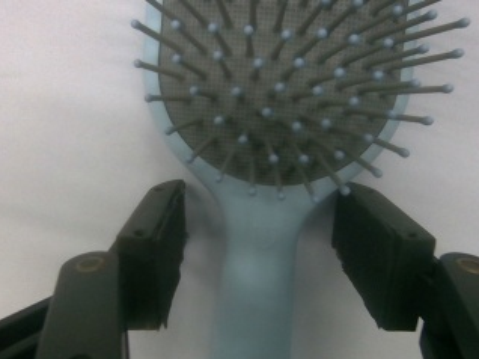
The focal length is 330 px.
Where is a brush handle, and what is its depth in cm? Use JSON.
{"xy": [252, 322], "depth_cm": 7.9}
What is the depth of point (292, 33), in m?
0.074
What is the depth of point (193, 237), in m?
0.113
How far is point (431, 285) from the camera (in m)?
0.063
